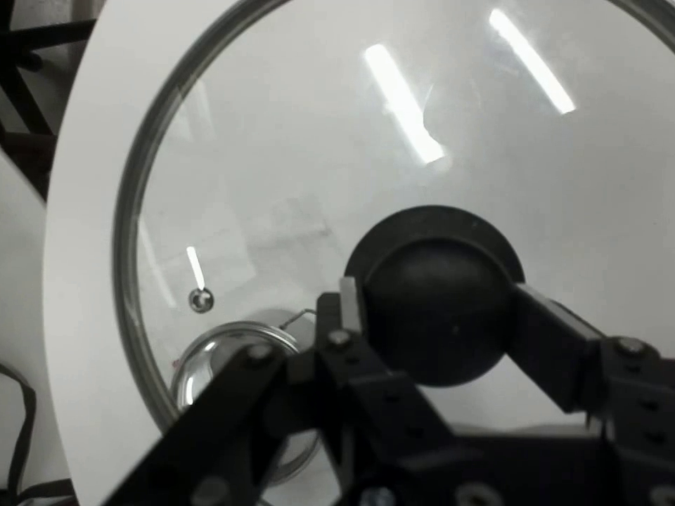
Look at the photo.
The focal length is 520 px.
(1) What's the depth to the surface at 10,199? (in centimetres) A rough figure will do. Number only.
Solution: 59
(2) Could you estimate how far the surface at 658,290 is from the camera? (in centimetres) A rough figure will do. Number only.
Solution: 33
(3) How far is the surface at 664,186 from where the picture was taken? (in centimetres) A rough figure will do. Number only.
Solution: 32
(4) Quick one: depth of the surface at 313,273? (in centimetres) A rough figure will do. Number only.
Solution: 38
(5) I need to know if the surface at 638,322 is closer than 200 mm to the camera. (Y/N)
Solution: N
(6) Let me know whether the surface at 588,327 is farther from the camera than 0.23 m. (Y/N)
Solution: N
